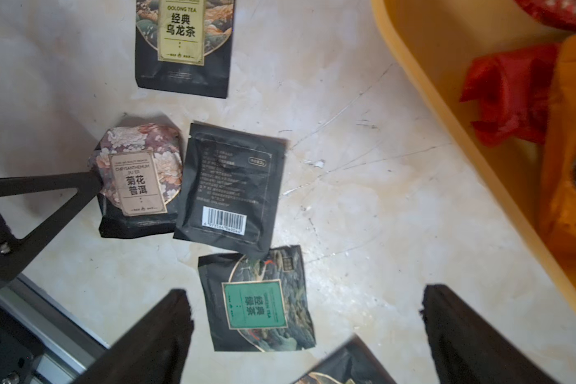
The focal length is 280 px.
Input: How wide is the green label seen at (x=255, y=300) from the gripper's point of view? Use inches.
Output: 2.0 inches.
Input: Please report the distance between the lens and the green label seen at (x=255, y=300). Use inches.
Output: 9.1 inches.
